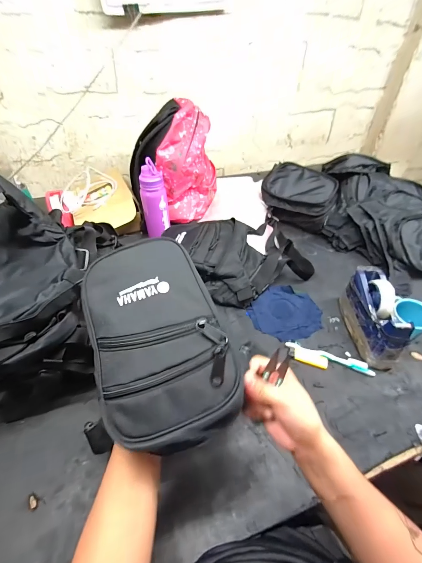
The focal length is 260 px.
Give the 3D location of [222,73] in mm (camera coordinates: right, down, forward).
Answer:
(47, -848, 1055)

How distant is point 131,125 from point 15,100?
0.40 metres

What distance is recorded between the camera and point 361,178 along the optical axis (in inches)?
33.76

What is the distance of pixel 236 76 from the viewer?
1.08m

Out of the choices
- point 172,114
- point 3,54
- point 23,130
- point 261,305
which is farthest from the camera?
point 23,130

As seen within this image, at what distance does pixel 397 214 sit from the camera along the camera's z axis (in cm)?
76.7

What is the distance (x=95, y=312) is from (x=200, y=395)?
0.15 m

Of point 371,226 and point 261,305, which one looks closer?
point 261,305

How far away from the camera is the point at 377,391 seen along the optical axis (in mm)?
518

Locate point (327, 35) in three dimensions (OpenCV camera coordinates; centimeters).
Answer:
(47.7, -100.3, 105.7)

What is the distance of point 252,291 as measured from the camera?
0.64 metres

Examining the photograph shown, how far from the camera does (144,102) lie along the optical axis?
1034mm

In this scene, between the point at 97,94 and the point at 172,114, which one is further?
the point at 97,94

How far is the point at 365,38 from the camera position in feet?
3.61

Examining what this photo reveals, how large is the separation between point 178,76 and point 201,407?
3.930 feet

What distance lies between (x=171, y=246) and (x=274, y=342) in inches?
14.65

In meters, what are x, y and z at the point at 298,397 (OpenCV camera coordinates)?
(0.100, 0.133, 0.297)

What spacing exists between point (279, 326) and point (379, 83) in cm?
135.7

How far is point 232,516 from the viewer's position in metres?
0.38

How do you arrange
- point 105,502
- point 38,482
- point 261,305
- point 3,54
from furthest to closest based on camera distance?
point 3,54 → point 261,305 → point 38,482 → point 105,502

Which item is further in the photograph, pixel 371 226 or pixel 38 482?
pixel 371 226

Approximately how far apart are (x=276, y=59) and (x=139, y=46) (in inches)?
21.79

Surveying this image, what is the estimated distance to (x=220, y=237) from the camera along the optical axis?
0.71 metres
